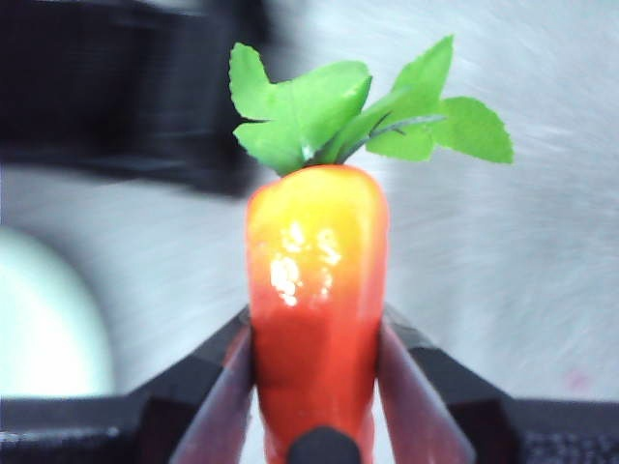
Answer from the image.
Distance of pixel 162,200 from the lens?
Options: 25.5 cm | 16.4 cm
25.5 cm
Estimate the camera's range to the carrot seen at 315,290.
Options: 5.9 cm | 9.9 cm
9.9 cm
Is pixel 343,436 less than 15 cm away from where the picture was taken?
Options: No | Yes
Yes
Now find how far pixel 343,436 is from pixel 251,204.
Options: 11.2 cm | 5.8 cm | 3.0 cm
5.8 cm
Please compare pixel 251,204 and pixel 550,47 and say which is nearer to the camera.
Options: pixel 550,47 | pixel 251,204
pixel 251,204
Is pixel 133,108 or is pixel 362,125 the farther one from the camera?
Options: pixel 362,125 | pixel 133,108
pixel 133,108
Say the depth of pixel 309,23.
Options: 48.2 cm | 27.2 cm | 15.4 cm | 85.5 cm
27.2 cm
So how far is the carrot seen at 315,290 from pixel 162,200?
Options: 36.2 cm | 71.6 cm | 18.3 cm | 141.5 cm
18.3 cm
